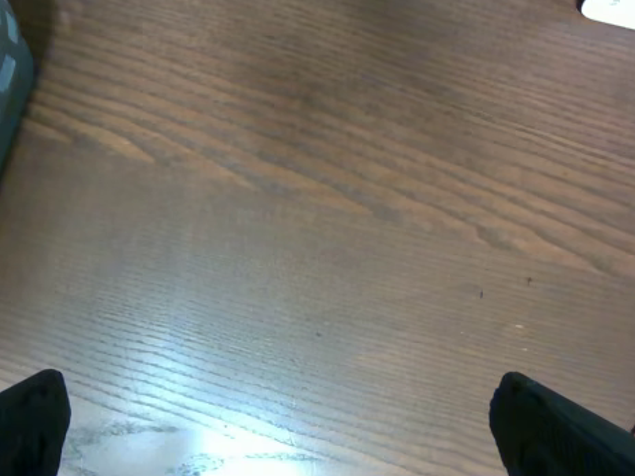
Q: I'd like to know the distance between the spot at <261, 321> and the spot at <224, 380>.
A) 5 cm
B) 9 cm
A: A
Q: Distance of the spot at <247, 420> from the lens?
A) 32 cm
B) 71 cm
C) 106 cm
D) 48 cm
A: A
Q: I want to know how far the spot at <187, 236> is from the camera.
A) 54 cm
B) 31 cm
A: B
